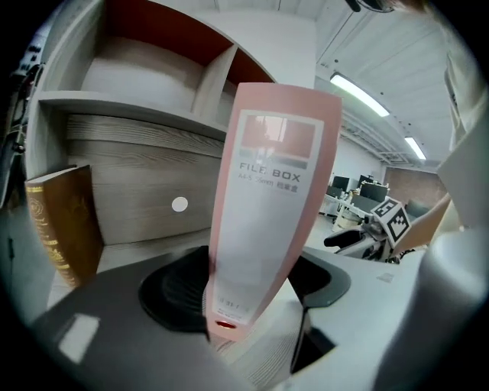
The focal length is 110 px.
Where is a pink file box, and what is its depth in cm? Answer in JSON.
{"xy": [267, 176], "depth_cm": 6.8}
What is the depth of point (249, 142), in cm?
6.6
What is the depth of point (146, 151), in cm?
21.7
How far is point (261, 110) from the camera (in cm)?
6.1
